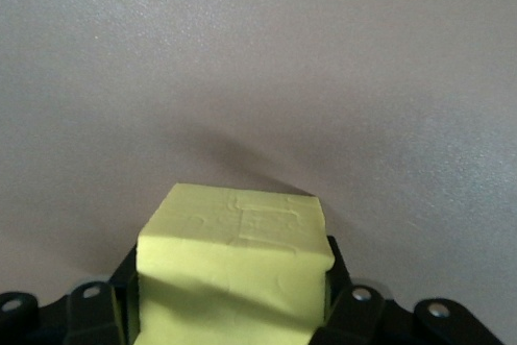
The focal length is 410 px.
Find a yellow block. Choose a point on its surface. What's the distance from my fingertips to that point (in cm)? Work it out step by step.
Where the fingertips would meet: pixel (237, 266), depth ≈ 16.4 cm
Yellow block: pixel (235, 261), depth ≈ 12.4 cm
Forward = object depth - fingertip depth = 12.4 - 16.4 = -4.0 cm
Right of the fingertips ≈ 0.2 cm
Down from the fingertips ≈ -1.7 cm
Total distance = sqrt(forward^2 + right^2 + down^2) = sqrt((-4.0)^2 + 0.2^2 + (-1.7)^2) = 4.4 cm
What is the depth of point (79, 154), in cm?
18.1
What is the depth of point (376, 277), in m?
0.190
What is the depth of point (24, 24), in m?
0.173
